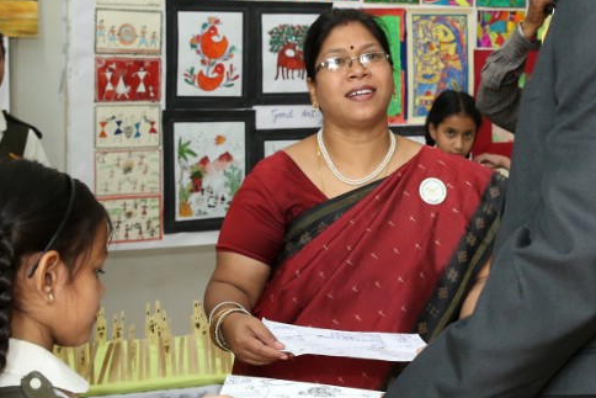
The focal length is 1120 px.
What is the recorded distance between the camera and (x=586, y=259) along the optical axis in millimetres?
1302

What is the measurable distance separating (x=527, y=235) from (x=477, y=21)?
4.14 meters

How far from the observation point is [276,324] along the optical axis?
2446mm

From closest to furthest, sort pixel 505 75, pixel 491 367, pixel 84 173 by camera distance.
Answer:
1. pixel 491 367
2. pixel 505 75
3. pixel 84 173

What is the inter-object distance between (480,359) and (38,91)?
12.5 feet

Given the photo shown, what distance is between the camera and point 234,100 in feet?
16.4

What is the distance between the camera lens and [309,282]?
2.67 m

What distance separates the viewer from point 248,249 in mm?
2718

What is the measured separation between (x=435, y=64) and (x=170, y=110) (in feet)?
4.31

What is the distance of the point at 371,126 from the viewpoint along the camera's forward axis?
277 centimetres

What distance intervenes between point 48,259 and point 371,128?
1.29 m

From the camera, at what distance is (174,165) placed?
4.91m

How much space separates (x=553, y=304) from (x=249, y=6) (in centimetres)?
379

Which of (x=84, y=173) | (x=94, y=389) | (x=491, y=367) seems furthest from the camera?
(x=84, y=173)

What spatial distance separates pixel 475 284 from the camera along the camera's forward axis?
104 inches

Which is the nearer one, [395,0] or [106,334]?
[106,334]

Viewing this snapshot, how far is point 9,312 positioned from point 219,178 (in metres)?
3.40

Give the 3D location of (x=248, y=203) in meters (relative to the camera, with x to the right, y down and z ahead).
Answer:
(-0.12, 0.01, 2.75)

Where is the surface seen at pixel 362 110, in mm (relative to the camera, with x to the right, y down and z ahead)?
(159, -217, 2727)

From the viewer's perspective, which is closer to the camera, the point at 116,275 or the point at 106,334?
the point at 106,334

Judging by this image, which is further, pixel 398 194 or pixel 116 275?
pixel 116 275

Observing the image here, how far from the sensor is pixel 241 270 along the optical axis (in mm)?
2729

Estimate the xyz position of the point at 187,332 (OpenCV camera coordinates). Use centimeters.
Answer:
(-52, 63, 540)
